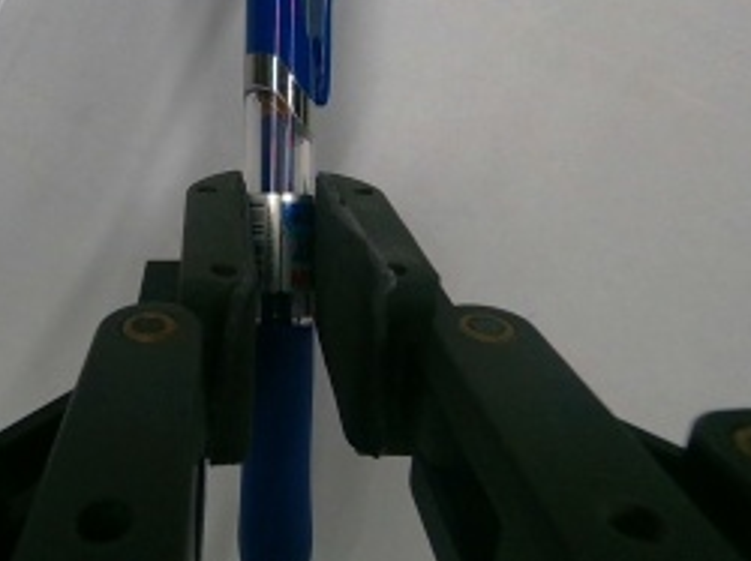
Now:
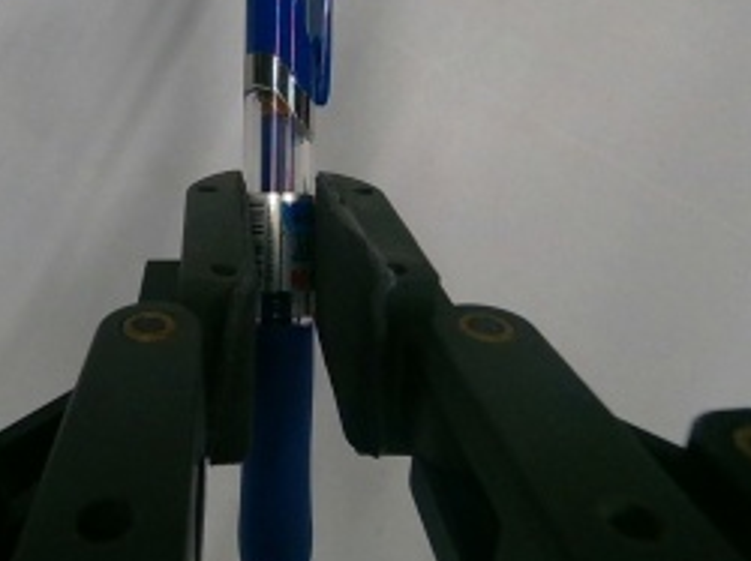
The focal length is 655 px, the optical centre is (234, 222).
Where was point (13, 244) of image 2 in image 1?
[50, 247]
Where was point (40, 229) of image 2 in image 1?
[80, 229]
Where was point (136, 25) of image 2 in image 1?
out of view
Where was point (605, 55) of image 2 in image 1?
[726, 1]
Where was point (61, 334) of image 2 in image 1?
hidden
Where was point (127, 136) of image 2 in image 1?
[173, 119]
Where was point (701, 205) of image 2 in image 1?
out of view
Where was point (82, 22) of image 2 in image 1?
out of view
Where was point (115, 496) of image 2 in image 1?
on the gripper
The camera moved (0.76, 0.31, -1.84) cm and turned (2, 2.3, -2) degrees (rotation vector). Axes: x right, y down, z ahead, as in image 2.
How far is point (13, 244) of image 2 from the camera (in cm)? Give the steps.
In image 1: (50, 247)
Lens distortion: small
Corrected for the turn = (50, 247) rotated by (-2, -2.3, 2) degrees = (20, 263)
Disparity in y = 263 - 244 = 19 px
Pixels from centre = 263 - 222 = 41 px
Depth = (focal length * move down - pixels from centre * move ahead) / disparity = (655 * 0.31 - 41 * (-1.84)) / 19 = (203.05 - (-75.44)) / 19 = 278.49 / 19 = 14.7 cm
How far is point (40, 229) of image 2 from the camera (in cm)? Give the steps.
In image 1: (80, 229)
Lens distortion: small
Corrected for the turn = (80, 229) rotated by (-2, -2.3, 2) degrees = (51, 246)
Disparity in y = 246 - 229 = 17 px
Pixels from centre = 246 - 222 = 24 px
Depth = (focal length * move down - pixels from centre * move ahead) / disparity = (655 * 0.31 - 24 * (-1.84)) / 17 = (203.05 - (-44.16)) / 17 = 247.21 / 17 = 14.5 cm
